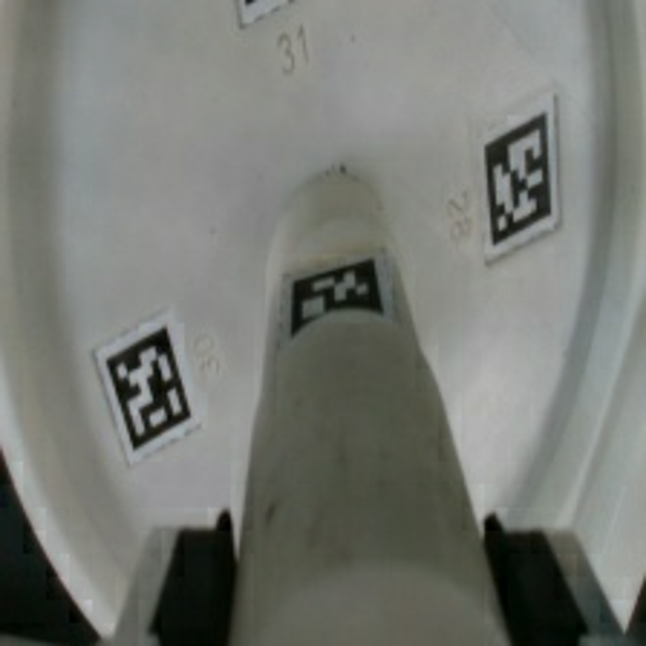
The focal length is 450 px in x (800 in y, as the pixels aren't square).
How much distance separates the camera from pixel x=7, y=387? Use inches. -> It's roughly 4.9 in from the lens.
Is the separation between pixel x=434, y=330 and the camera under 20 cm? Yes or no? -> Yes.
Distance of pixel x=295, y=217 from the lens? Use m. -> Depth: 0.133 m.
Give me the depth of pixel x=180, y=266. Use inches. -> 5.4 in.
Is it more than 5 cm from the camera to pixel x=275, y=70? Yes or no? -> Yes.
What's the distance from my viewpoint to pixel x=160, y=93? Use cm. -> Estimated at 12.6 cm.
